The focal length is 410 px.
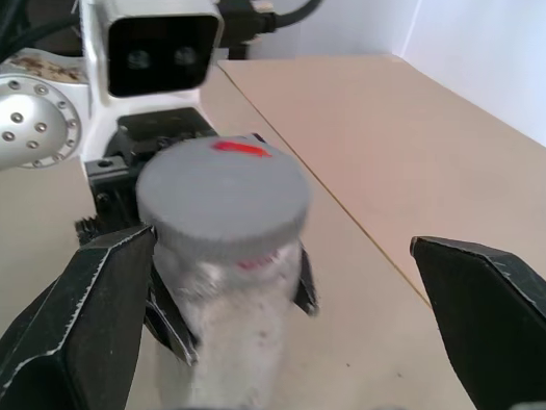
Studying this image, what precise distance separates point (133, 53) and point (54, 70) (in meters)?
0.105

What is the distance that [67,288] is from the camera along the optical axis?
64 mm

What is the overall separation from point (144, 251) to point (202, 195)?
0.026 metres

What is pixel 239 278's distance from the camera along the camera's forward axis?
10.9 centimetres

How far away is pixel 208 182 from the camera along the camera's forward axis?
117 mm

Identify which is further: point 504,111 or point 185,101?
point 504,111

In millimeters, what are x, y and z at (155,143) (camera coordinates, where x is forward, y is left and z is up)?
(153, 45, 24)

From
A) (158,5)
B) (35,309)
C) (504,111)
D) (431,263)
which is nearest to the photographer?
(35,309)

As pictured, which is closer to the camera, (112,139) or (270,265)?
(270,265)

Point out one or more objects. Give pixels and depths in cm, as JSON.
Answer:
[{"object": "lid", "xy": [224, 199], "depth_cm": 11.2}]

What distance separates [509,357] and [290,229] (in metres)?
0.056

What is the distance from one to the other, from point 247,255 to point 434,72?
790mm

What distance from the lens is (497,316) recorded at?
0.239 feet

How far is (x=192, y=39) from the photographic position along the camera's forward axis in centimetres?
14.5

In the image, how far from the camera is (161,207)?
107 mm

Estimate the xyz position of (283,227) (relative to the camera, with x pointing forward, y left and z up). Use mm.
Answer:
(107, -3, -6)

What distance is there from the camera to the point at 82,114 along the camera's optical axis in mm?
225

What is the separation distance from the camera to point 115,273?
0.073 meters
